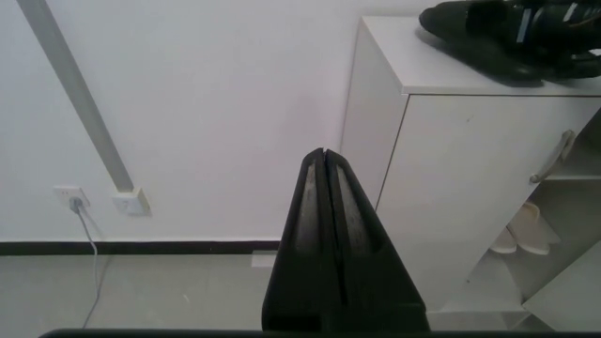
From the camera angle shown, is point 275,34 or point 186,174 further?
point 186,174

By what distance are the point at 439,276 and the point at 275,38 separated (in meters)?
0.640

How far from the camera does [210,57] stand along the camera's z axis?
63.7 cm

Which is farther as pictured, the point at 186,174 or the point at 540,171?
the point at 186,174

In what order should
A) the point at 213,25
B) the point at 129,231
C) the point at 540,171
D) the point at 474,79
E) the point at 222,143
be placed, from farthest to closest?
1. the point at 129,231
2. the point at 222,143
3. the point at 213,25
4. the point at 540,171
5. the point at 474,79

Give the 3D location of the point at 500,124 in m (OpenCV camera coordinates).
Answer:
(0.279, -0.068, 0.410)

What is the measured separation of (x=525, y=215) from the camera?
2.567ft

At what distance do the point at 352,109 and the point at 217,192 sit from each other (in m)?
0.473

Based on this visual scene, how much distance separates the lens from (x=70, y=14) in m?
0.574

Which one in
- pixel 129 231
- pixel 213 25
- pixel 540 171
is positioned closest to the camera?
pixel 540 171

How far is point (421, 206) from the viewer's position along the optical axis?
51.6 cm

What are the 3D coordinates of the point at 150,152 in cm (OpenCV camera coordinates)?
(-38.2, -5.5, 78.9)

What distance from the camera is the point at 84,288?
3.231 ft

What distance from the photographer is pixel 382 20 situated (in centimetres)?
55.7

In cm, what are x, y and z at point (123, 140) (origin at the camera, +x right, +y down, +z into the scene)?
(-43.7, -8.4, 76.0)

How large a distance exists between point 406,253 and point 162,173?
654mm

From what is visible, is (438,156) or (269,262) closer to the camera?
(438,156)

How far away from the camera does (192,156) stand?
802 mm

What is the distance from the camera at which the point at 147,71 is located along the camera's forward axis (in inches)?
25.55

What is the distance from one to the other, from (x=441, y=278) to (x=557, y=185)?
365mm

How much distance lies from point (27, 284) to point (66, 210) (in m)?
0.314

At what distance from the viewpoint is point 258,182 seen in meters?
0.877

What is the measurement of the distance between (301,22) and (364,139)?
0.891 feet
